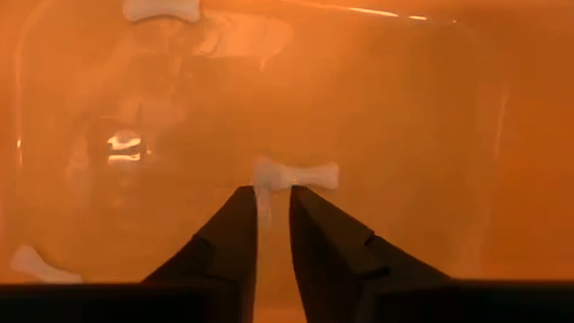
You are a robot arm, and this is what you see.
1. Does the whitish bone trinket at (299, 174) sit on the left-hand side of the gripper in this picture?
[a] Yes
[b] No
b
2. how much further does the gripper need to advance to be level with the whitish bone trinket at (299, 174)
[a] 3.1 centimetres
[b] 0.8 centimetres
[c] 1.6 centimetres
a
